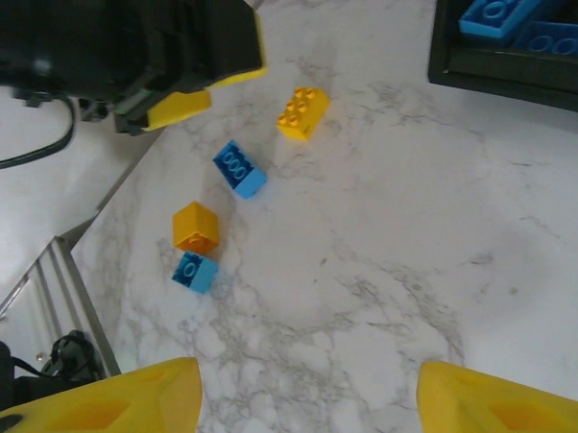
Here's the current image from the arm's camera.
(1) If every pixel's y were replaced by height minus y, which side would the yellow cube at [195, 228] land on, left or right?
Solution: Left
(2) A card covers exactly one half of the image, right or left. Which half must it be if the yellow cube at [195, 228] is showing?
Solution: Right
